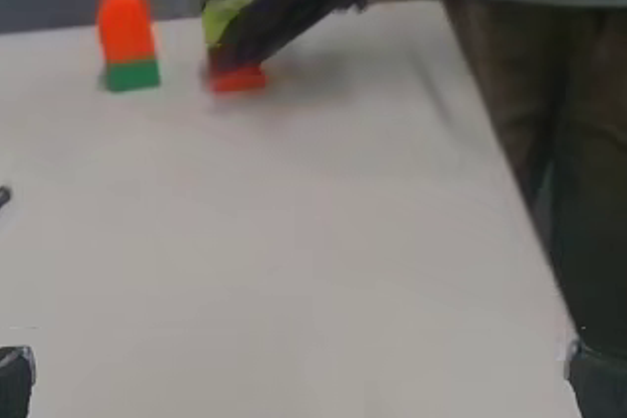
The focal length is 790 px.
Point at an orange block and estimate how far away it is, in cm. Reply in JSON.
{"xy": [125, 30], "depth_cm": 45.2}
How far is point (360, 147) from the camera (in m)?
0.387
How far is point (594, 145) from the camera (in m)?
0.668
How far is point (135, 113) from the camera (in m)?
0.443
